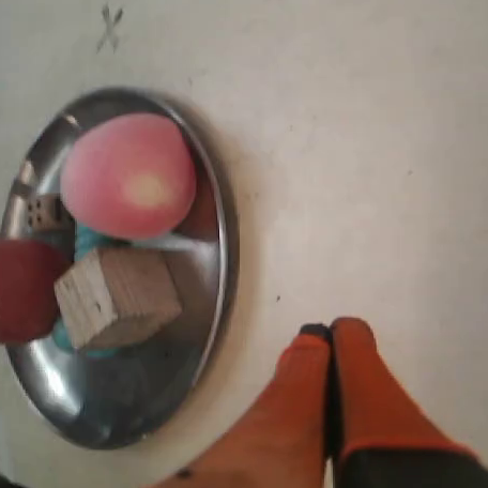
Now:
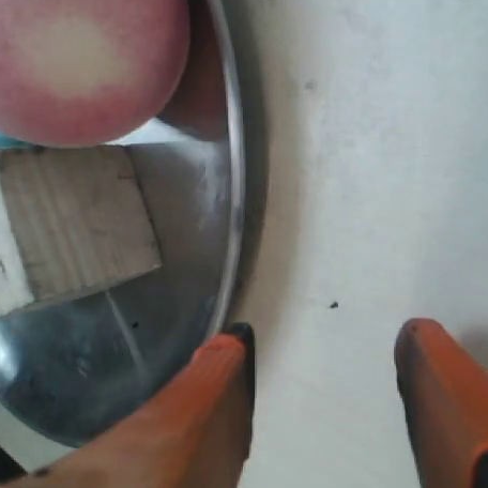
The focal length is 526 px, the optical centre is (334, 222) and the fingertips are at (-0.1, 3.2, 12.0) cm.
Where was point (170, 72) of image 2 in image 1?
[187, 199]
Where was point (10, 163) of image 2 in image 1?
[104, 253]
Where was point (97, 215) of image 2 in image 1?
[147, 280]
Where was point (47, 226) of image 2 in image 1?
[123, 284]
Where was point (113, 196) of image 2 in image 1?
[155, 271]
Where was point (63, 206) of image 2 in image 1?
[130, 275]
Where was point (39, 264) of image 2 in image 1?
[119, 301]
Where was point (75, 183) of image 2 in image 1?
[135, 264]
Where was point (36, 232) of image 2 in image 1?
[118, 286]
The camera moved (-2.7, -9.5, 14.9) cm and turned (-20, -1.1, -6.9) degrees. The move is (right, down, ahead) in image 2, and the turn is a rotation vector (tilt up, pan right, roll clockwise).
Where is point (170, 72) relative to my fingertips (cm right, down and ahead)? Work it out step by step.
Match in image 1: (187, 199)
Lens distortion: small
Corrected for the turn = (187, 199) rotated by (20, 1.1, 6.9) degrees = (201, -14)
Shift in y = -14 - 72 = -86 px
Pixels from centre = -14 - 222 = -236 px
Depth = (focal length · move down - pixels from centre · move ahead) / shift = (526 · (-9.5) - (-236) · 14.9) / (-86) = (-4997 - (-3516.4)) / (-86) = -1480.6 / (-86) = 17.2 cm
Right of the camera = (x - centre x) · depth / focal length = (170 - 334) · 17.2 / 526 = -5.4 cm
Down from the camera = (y - centre y) · depth / focal length = (72 - 222) · 17.2 / 526 = -4.9 cm
From the fingertips = (right, down, depth) - fingertips = (-5.4, -4.9, 17.2) - (-0.1, 3.2, 12.0) = (-5.3, -8.1, 5.2) cm
Would the fingertips close on that exact spot? no
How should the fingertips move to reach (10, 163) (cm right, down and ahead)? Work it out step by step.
Match in image 1: (104, 253)
Lens distortion: small
Corrected for the turn = (104, 253) rotated by (20, 1.1, 6.9) degrees = (114, 37)
Shift in y = 37 - 163 = -126 px
Pixels from centre = 37 - 222 = -185 px
Depth = (focal length · move down - pixels from centre · move ahead) / shift = (526 · (-9.5) - (-185) · 14.9) / (-126) = (-4997 - (-2756.5)) / (-126) = -2240.5 / (-126) = 17.8 cm
Right of the camera ≈ -10.8 cm
Down from the camera ≈ -2.0 cm
From the fingertips = (right, down, depth) - fingertips = (-10.8, -2.0, 17.8) - (-0.1, 3.2, 12.0) = (-10.7, -5.2, 5.8) cm
Would the fingertips close on that exact spot? no
